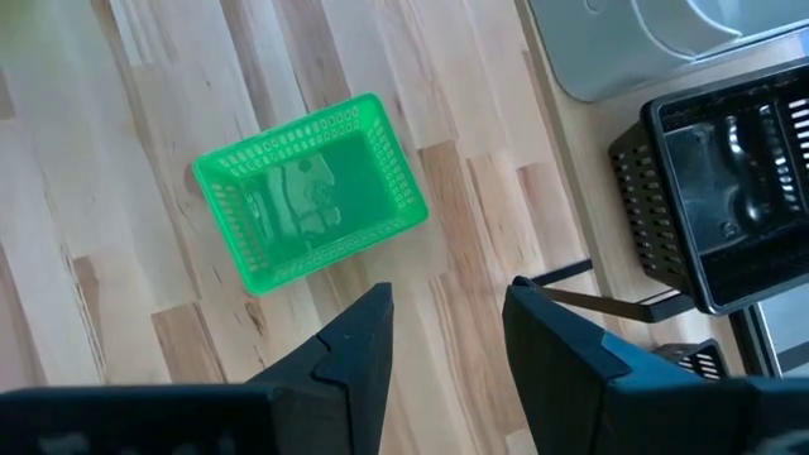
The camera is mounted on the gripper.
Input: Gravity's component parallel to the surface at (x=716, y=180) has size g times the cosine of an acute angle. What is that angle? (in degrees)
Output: 87 degrees
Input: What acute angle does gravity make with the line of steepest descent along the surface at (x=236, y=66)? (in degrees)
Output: 90 degrees
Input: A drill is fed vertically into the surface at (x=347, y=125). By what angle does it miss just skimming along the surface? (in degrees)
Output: 11 degrees
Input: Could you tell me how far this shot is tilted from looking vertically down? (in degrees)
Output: 9 degrees
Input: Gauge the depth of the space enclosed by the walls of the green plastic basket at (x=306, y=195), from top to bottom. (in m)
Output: 0.06 meters
